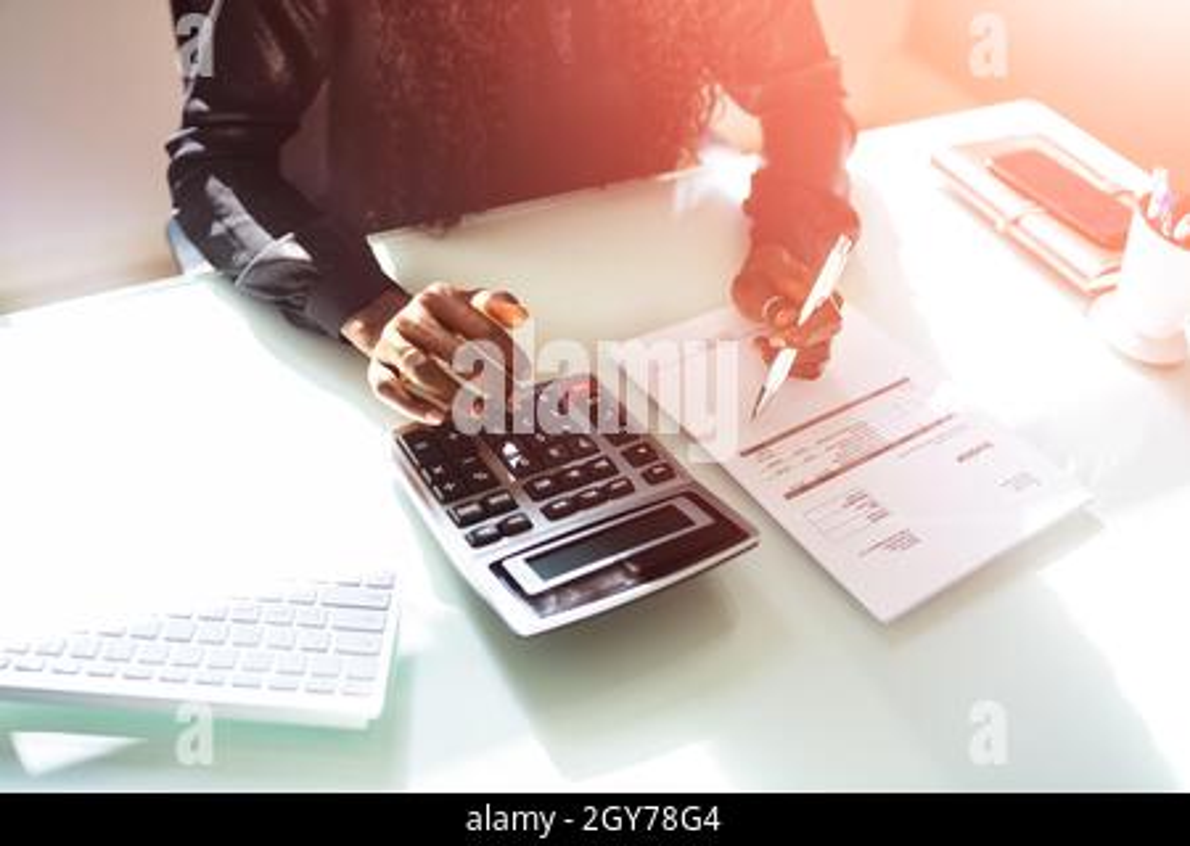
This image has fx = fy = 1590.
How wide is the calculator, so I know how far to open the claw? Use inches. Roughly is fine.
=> about 5 inches
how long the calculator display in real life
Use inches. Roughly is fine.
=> about 3 inches
